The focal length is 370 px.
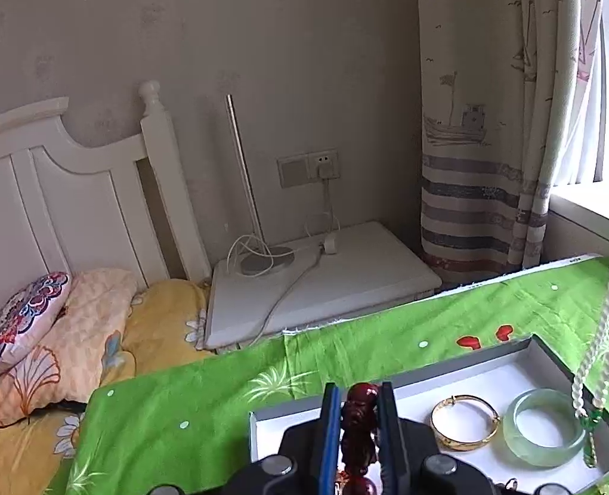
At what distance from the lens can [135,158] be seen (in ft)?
3.03

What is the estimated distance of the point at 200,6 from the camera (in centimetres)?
83.7

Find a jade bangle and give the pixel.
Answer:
(544, 429)

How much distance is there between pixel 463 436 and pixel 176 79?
1.03m

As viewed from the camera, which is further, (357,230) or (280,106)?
(357,230)

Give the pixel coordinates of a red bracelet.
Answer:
(361, 467)

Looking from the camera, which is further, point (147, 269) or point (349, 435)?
point (147, 269)

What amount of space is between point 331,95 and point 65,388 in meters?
0.99

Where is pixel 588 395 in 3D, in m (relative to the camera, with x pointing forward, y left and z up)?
(0.230, -0.245, -0.121)

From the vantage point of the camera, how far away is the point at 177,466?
0.961 ft

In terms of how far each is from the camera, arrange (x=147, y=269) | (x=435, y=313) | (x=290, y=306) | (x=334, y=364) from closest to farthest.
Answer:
(x=334, y=364), (x=435, y=313), (x=290, y=306), (x=147, y=269)

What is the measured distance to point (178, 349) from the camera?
75.1 cm

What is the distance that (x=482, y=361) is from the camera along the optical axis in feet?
1.04

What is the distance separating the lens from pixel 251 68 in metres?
0.93

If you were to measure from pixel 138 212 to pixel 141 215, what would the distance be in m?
0.01

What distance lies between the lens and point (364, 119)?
3.390 ft

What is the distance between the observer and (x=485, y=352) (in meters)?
0.32

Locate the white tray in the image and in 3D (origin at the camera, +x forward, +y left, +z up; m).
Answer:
(516, 363), at (0.318, -0.216, -0.115)

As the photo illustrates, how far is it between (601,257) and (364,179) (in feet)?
2.41

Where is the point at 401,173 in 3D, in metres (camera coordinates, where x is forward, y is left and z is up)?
(1.109, -0.294, 0.237)
